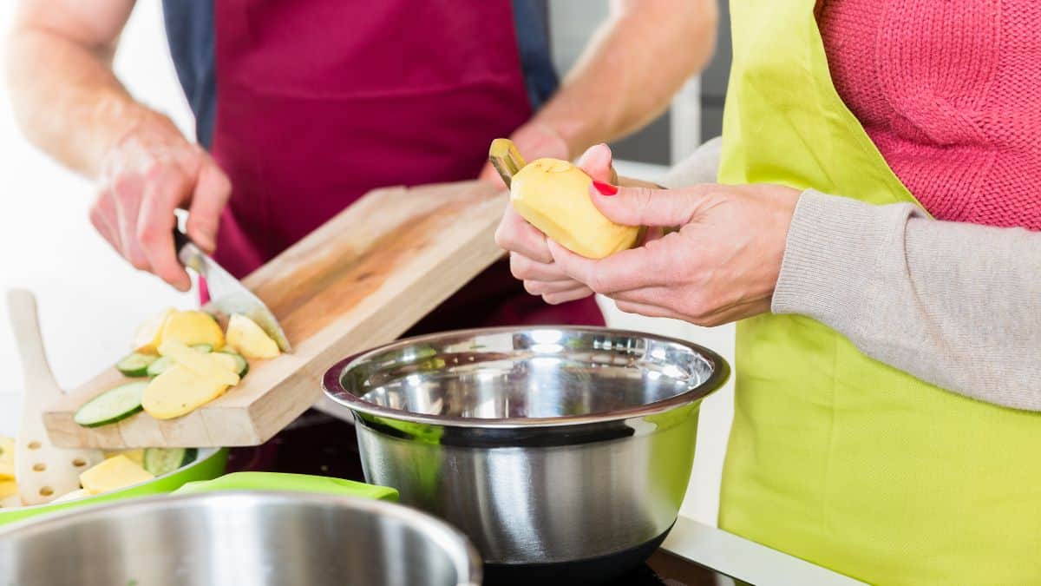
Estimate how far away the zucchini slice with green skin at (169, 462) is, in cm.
146.3
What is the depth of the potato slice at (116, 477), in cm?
139.8
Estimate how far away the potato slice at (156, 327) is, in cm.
156.2
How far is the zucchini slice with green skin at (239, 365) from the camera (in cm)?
149.9
